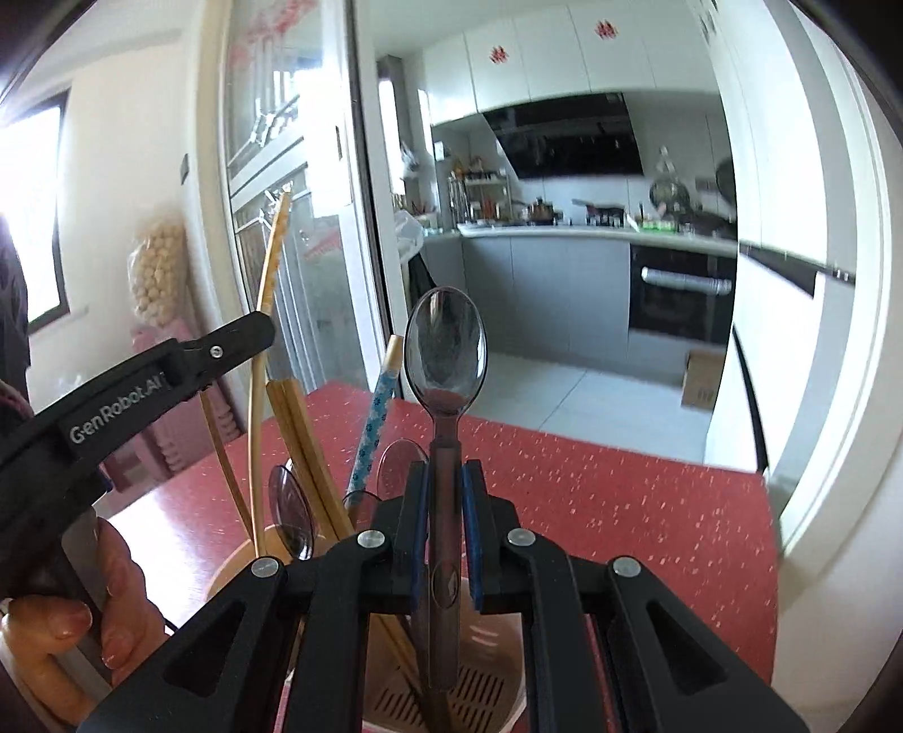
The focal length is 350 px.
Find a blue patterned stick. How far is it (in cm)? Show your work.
Pixel: (387, 380)
Edges: (355, 490), (399, 336)
Size in pixels = √((399 - 355)² + (490 - 336)²) = 160 px
Real size ≈ 7.0 cm
Distance from the camera = focal length × real size / size in pixels = 350 × 7.0 / 160 = 15.3 cm
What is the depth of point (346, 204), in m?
0.477
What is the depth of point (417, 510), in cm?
8.3
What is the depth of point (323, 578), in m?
0.061
